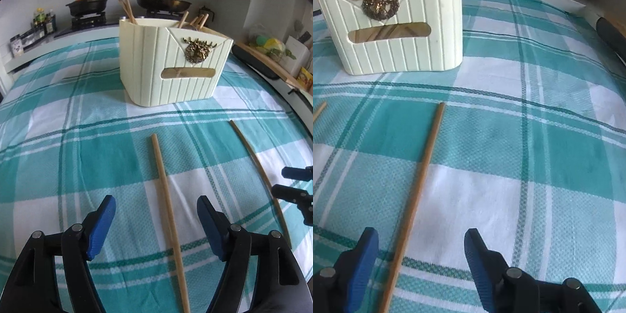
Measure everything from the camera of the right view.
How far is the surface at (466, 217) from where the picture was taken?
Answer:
14.5 cm
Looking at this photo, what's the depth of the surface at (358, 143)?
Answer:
17.1 cm
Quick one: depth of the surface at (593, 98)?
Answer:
23.8 cm
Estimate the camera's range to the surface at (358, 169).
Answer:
15.7 cm
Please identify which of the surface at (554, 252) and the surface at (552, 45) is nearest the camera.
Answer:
the surface at (554, 252)
